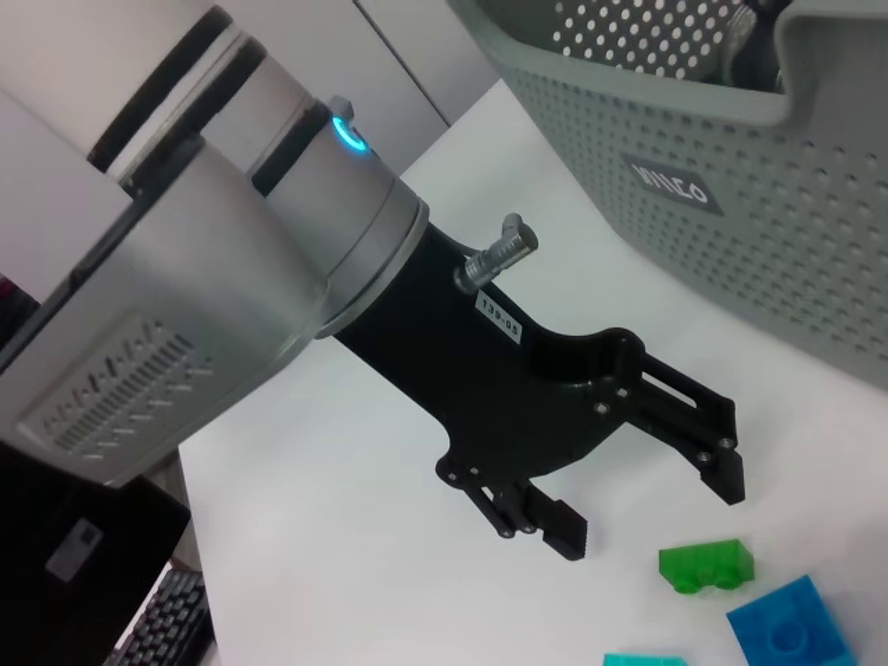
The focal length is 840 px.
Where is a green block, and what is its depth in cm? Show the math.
Position in the image: (708, 565)
Edges: (661, 574), (753, 561)
Apparent size = sqrt((753 - 661)^2 + (574 - 561)^2) = 93 px
Physical size ≈ 3.3 cm
Distance = focal length * physical size / apparent size = 840 * 3.3 / 93 = 29.8 cm
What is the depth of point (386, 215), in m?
0.224
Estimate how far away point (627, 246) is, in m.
0.477
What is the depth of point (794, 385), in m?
0.351
